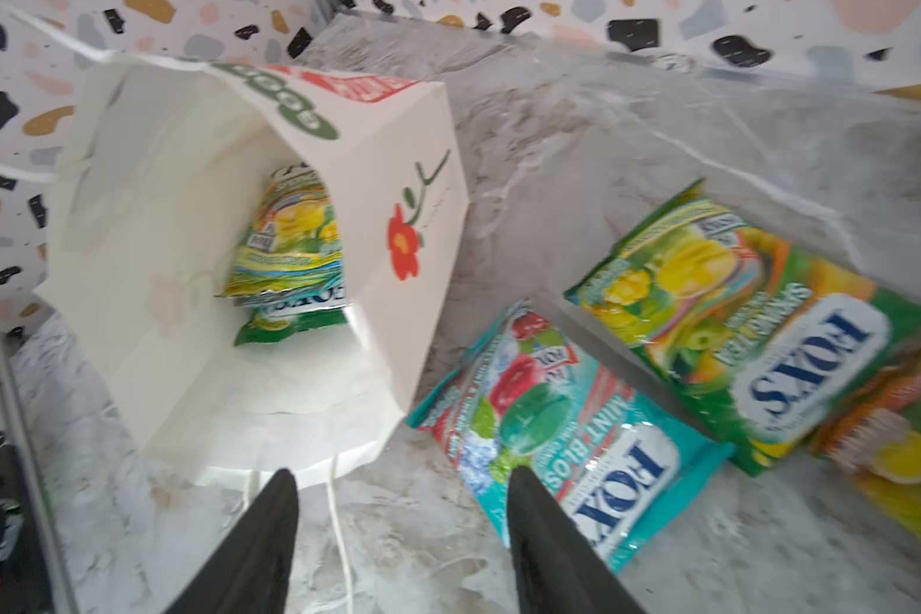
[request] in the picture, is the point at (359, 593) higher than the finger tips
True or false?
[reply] False.
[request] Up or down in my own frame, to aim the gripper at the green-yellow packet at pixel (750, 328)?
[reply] down
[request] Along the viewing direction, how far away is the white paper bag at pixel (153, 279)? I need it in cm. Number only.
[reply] 25.6
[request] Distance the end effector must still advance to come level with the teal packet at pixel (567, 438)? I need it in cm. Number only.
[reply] 11.5
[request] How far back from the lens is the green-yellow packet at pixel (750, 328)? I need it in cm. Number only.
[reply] 24.3
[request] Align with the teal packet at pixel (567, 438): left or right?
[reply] right
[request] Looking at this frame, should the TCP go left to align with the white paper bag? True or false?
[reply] True.
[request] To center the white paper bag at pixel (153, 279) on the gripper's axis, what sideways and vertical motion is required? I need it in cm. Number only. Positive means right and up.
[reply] [-15.9, -3.6]
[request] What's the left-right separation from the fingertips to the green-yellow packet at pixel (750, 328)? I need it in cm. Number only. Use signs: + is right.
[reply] +21.8
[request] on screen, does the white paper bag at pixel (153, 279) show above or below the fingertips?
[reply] Above.
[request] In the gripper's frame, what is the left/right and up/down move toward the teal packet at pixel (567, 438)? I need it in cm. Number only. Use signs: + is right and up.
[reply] [+10.8, -11.9]
